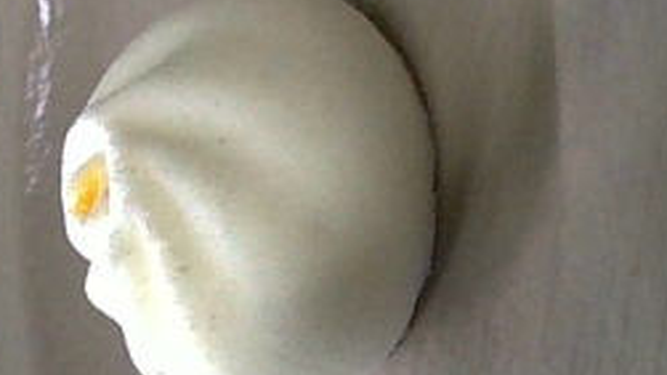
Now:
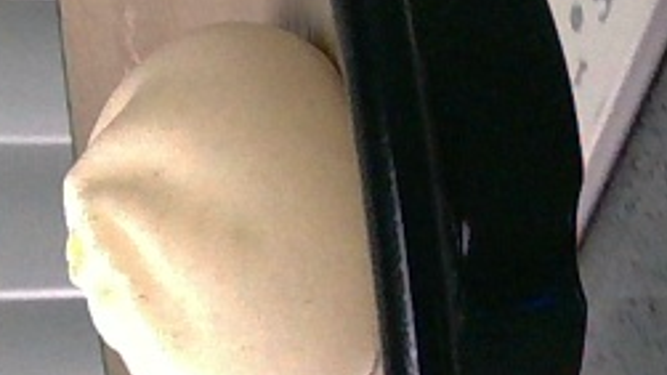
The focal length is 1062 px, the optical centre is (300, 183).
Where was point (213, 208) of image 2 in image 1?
moved
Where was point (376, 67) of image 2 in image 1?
moved
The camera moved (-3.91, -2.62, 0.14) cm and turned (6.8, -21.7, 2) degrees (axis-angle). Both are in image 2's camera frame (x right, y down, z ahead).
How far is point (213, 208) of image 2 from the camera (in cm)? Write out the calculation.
Match in image 1: it moved, so can't triangulate
Estimated depth ≈ 14.0 cm
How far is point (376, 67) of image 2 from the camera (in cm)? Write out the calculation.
Match in image 1: it moved, so can't triangulate
Estimated depth ≈ 7.2 cm
